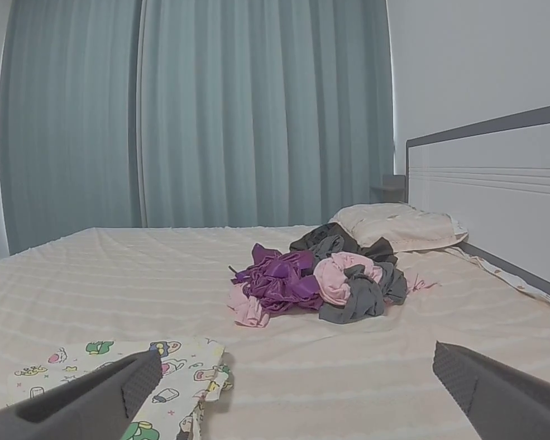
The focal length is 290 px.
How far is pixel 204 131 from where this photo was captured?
184.9 cm

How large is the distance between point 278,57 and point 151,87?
90.3 centimetres

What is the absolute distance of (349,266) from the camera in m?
0.687

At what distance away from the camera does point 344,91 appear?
5.839ft

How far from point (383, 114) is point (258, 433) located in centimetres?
191.7

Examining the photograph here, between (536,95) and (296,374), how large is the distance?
2.858ft

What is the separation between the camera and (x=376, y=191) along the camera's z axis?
186.3 cm

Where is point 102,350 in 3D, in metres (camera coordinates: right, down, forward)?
(-0.304, 0.230, 0.445)

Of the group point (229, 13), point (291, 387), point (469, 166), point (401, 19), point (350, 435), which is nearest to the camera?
point (350, 435)

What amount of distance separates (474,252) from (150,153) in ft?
6.391

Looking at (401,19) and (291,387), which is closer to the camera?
(291,387)

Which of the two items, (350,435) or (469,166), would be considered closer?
(350,435)

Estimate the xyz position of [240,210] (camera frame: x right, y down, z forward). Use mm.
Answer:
(-225, -59, 1909)

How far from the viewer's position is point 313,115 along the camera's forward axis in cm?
178.0

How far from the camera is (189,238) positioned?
1.383 metres

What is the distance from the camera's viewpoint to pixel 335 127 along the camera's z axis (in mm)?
1811

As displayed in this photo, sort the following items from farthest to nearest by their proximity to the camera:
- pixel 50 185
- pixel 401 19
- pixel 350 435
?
pixel 50 185, pixel 401 19, pixel 350 435

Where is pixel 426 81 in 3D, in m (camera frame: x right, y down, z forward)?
(0.741, -0.678, 1.220)

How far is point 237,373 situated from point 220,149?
1.617 m

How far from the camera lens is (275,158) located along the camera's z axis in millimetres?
1841

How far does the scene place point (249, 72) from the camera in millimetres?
1761

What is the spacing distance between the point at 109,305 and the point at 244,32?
5.971ft

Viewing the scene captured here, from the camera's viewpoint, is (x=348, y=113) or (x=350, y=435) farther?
(x=348, y=113)
